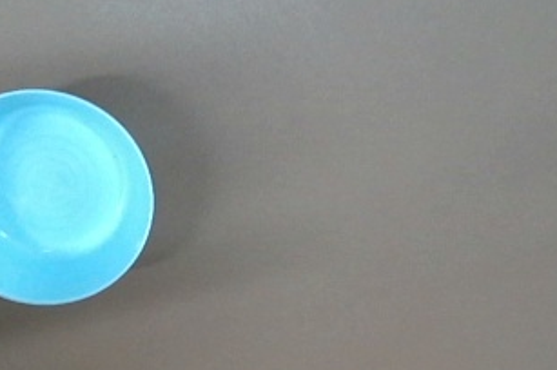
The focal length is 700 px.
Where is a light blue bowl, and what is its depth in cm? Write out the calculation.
Location: (39, 193)
Opposite edges: (39, 91), (39, 303)
Span in pixels = 303 − 91 = 212 px
Actual span ≈ 12.0 cm
Distance = focal length × actual span / span in pixels = 700 × 12.0 / 212 = 39.6 cm
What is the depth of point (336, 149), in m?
0.446
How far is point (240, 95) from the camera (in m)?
0.425
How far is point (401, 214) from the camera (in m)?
0.468
